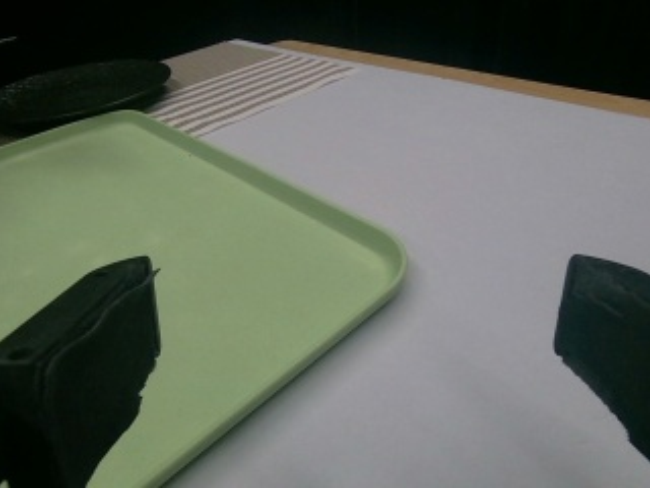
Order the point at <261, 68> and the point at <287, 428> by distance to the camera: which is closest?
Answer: The point at <287, 428>.
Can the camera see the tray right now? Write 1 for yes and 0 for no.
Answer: 1
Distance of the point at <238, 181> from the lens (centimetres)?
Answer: 32.0 centimetres.
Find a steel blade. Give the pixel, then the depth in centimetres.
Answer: Steel blade not found.
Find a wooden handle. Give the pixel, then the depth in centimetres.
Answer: Wooden handle not found.
